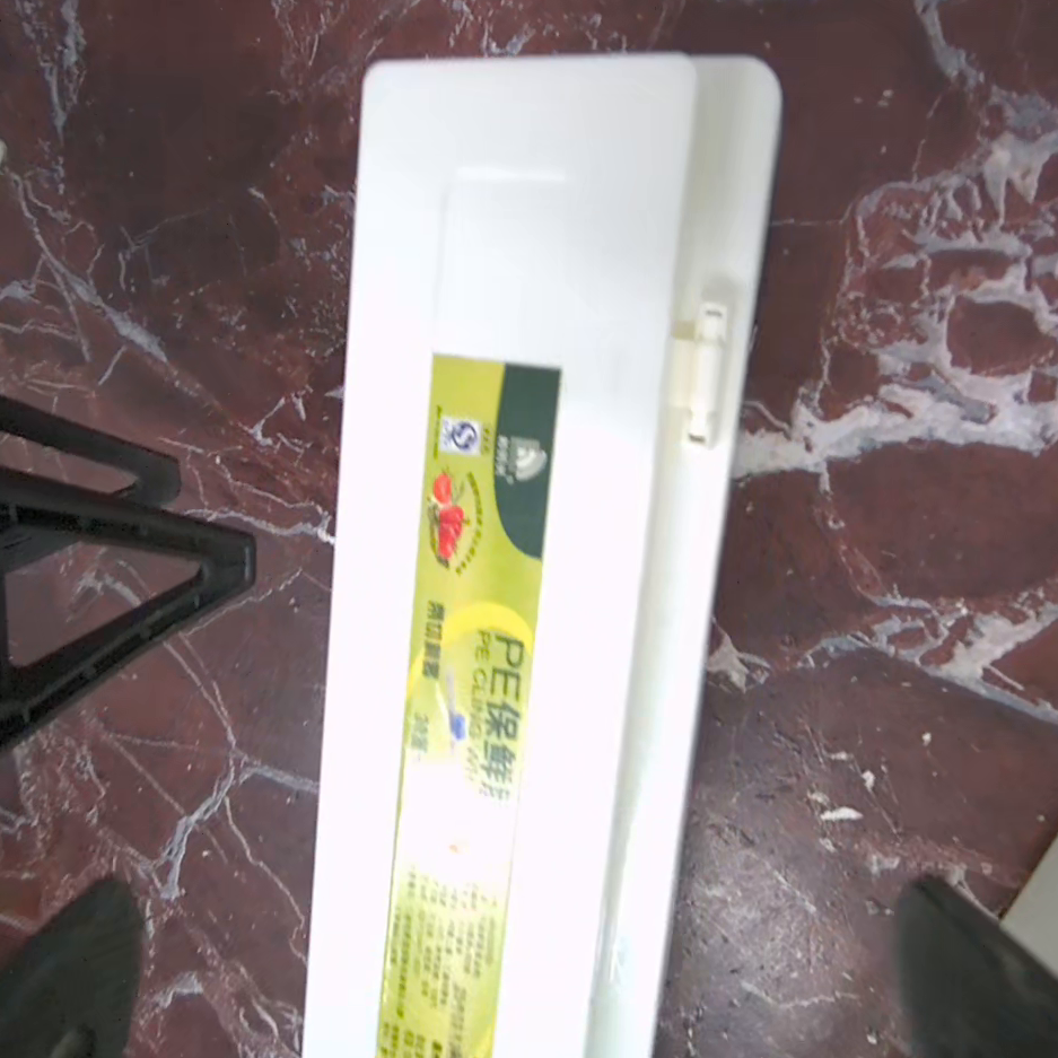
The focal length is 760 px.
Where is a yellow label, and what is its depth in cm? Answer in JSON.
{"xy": [495, 403], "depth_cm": 17.6}
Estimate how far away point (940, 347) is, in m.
0.22
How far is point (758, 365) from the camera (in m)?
0.24
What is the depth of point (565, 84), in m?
0.16
